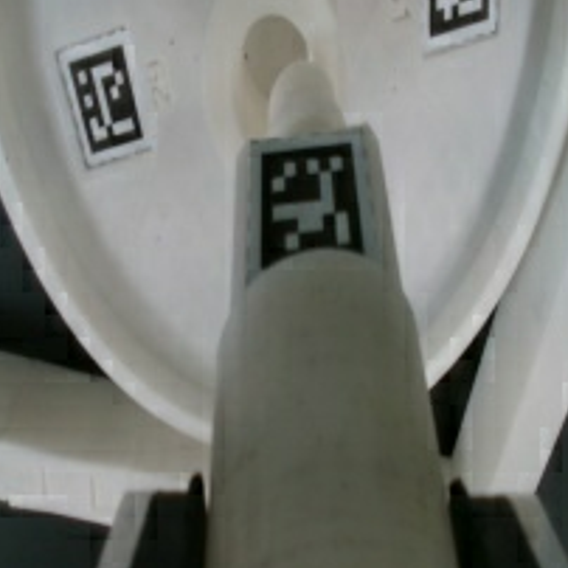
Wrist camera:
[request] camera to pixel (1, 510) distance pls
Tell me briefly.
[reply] From the lens, pixel (1, 510) is about 235 mm away.
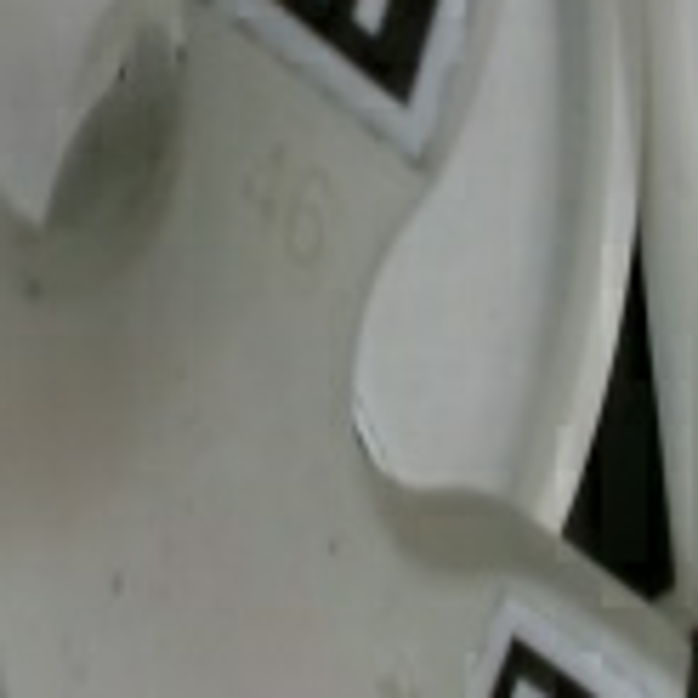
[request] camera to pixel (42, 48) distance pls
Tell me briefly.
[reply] From the lens, pixel (42, 48) is about 186 mm away.
